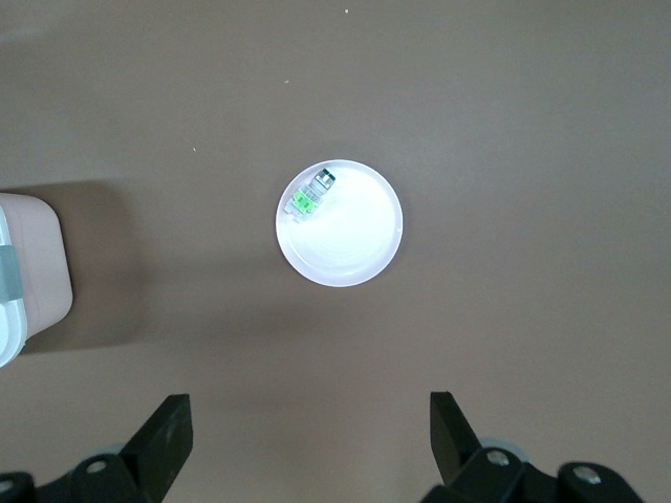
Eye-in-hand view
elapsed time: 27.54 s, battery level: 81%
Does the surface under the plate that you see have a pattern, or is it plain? Plain, with a few tiny specks
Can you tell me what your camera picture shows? It shows a round white plate holding a small clear object with a green part, on a plain grey-brown surface, with part of a white container at the left and two black gripper fingers at the bottom.
Find the depth of point (x=578, y=314). Measure in cm. Just the number. 61.7
What's the distance from my viewpoint to the point at (x=352, y=245), in cm? Just the number. 60.4
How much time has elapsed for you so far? The elapsed time is 27.54 s.
If you measured straight from point (x=274, y=211) to the point at (x=352, y=245) with a ruler, what would you get, in cm? Just the number. 12.8
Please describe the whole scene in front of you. A round white plate sits on a smooth grey-brown surface, with a small clear object with a bright green section resting near its upper left edge. Part of a white container with a blue-grey clip comes in from the left and casts a shadow. My two black gripper fingers reach in from the bottom corners.
